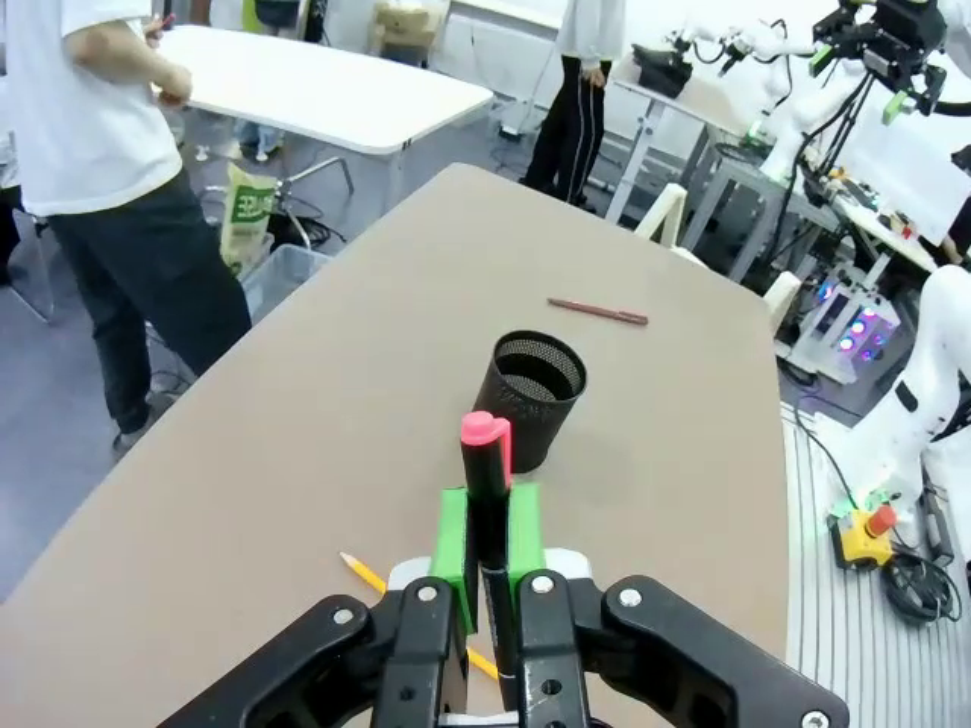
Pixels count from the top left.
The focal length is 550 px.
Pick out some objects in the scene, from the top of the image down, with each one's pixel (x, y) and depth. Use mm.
- black bag: [666, 73], 1956 mm
- white table: [704, 100], 2195 mm
- white table: [373, 106], 1038 mm
- green and white bag: [251, 197], 1705 mm
- white table: [885, 240], 1885 mm
- clear plastic bin: [289, 267], 1925 mm
- black mesh pen holder: [533, 381], 501 mm
- red pen: [486, 439], 140 mm
- yellow pencil: [367, 575], 386 mm
- white table: [844, 634], 596 mm

